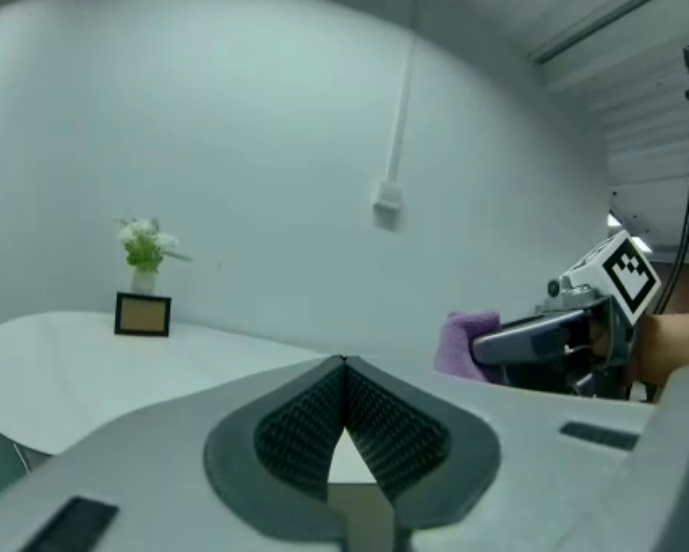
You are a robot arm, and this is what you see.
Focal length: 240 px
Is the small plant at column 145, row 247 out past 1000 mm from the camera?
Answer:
nope
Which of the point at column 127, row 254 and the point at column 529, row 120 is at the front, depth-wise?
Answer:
the point at column 127, row 254
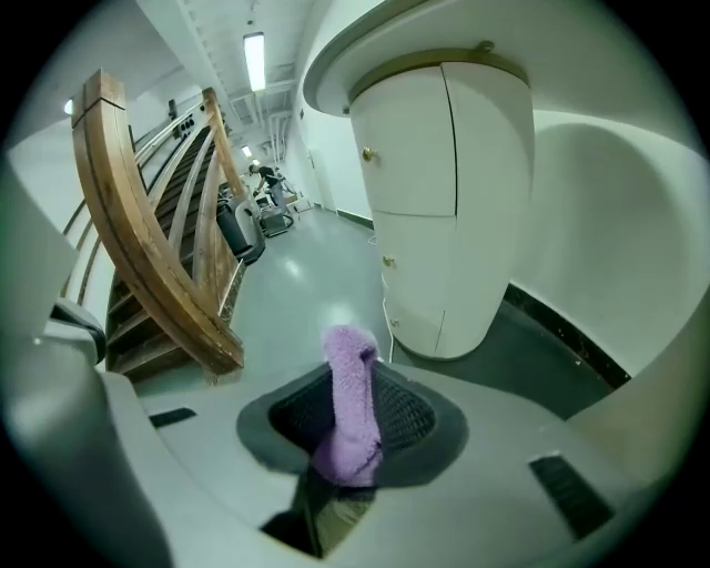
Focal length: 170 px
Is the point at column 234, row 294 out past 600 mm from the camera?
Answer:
yep
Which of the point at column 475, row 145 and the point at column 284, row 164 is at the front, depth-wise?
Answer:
the point at column 475, row 145
